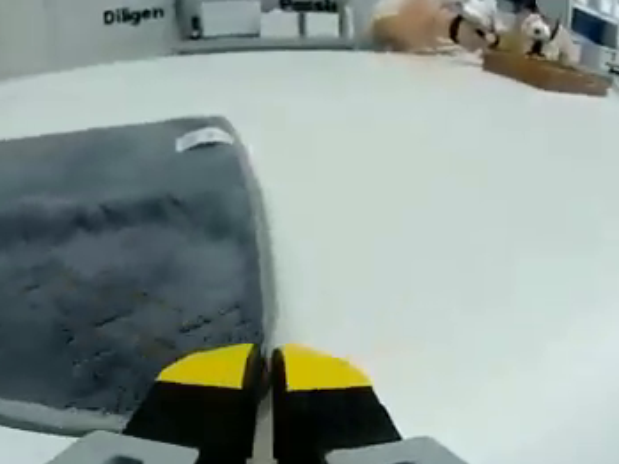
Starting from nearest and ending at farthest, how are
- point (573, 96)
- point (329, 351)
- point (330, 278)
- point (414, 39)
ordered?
1. point (329, 351)
2. point (330, 278)
3. point (573, 96)
4. point (414, 39)

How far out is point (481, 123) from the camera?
0.42m

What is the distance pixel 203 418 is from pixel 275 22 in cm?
237.7

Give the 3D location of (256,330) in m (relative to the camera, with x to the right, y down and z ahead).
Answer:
(-0.018, 0.036, 0.131)

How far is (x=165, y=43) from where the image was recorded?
91.08 inches

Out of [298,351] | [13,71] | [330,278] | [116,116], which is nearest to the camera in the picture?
[298,351]

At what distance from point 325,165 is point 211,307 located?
173 mm

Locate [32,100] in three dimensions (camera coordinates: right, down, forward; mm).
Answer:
(-504, -229, 520)

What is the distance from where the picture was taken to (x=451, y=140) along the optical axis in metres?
0.35

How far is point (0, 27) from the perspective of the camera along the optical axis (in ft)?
5.78

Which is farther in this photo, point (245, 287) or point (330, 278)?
point (330, 278)

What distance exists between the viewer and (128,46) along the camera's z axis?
2248 millimetres

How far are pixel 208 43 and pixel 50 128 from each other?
1930 millimetres

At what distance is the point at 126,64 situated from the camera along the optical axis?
0.83 metres

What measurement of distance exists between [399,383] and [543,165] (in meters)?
0.29

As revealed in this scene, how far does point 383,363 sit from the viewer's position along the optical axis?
0.435 feet

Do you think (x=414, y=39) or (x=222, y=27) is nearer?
(x=414, y=39)

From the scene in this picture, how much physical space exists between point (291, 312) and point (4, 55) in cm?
313.3

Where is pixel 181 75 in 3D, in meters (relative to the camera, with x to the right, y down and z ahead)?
(-0.241, -0.299, 0.645)

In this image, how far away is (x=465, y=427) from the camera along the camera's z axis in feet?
0.35

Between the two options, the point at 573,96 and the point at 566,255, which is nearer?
the point at 566,255

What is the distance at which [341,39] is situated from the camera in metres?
2.17
